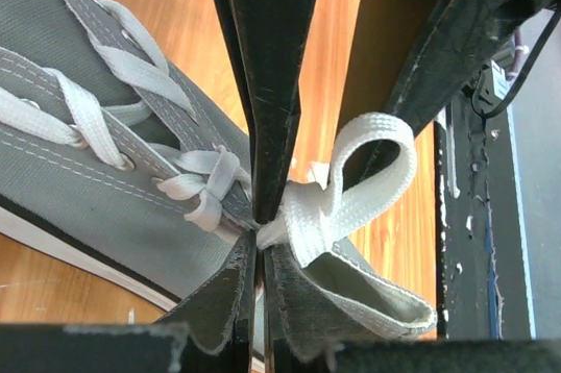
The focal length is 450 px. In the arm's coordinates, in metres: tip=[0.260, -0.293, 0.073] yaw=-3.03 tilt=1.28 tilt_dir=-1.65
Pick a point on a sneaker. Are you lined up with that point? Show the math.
Sneaker: at (8, 89)
Where the gripper would land if it went straight down: (208, 258)
Error right in the picture ≈ -0.079 m
Error up in the picture ≈ 0.040 m
Picture right, in the arm's axes = (cos(yaw), sin(yaw)) = (cos(-3.03), sin(-3.03)) = (-0.994, -0.111)
Picture up, in the arm's axes = (-sin(yaw), cos(yaw)) = (0.111, -0.994)
Move = error right * picture right + error up * picture up = -0.079 * (-0.994, -0.111) + 0.040 * (0.111, -0.994) = (0.083, -0.031) m
Goal = tip + move = (0.260, -0.293) + (0.083, -0.031) = (0.343, -0.324) m
Length of the move = sqrt(0.083^2 + (-0.031)^2) = 0.089 m
Lined up (within 0.02 m)? 0.089 >= 0.02, so no
